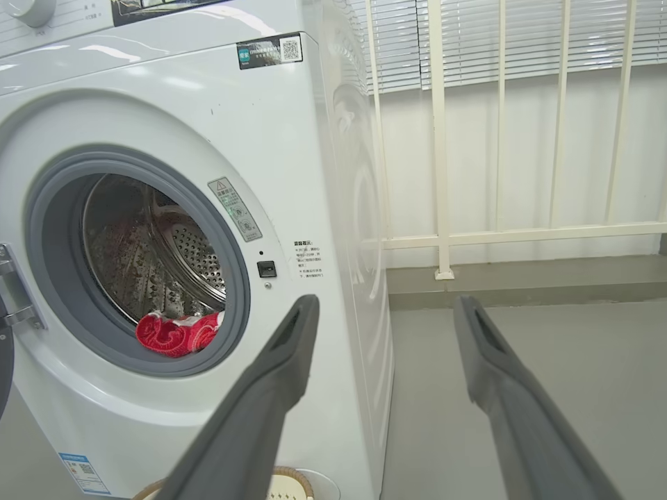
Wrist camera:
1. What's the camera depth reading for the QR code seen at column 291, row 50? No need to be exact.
14 inches
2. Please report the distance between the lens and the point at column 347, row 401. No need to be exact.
18 inches
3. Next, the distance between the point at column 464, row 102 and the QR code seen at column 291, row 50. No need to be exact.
45 inches
